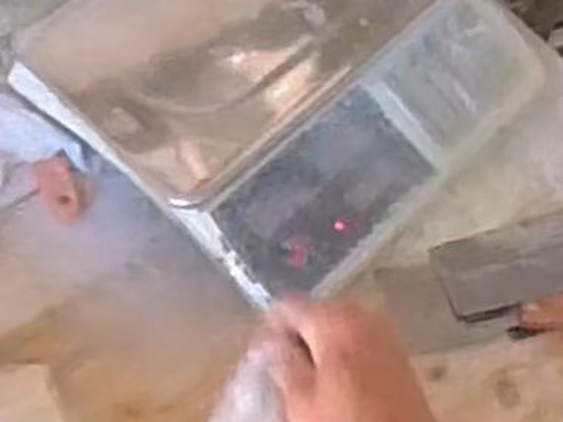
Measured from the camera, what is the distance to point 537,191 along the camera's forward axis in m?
0.831

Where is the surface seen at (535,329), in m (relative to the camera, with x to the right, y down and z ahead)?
(0.190, 0.089, 0.763)

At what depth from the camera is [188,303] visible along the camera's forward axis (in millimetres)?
775

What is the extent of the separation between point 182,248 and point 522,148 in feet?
0.953

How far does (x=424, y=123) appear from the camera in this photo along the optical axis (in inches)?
31.86

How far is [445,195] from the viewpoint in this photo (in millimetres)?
825

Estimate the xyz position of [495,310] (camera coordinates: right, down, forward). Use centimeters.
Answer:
(16.2, 7.5, 77.2)

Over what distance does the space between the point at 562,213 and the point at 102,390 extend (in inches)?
15.35

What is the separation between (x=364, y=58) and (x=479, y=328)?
0.226 m

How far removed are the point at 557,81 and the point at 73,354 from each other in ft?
1.562

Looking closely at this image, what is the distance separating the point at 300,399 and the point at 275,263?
221 mm

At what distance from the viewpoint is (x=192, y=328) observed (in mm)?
765

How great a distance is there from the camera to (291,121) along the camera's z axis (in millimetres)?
773

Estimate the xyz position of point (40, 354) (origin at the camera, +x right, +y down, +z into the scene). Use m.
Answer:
(-0.182, 0.109, 0.776)

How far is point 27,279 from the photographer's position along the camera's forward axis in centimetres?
81.4

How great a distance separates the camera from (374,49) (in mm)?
793

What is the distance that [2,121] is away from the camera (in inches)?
34.02

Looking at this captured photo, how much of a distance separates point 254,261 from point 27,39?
256 mm
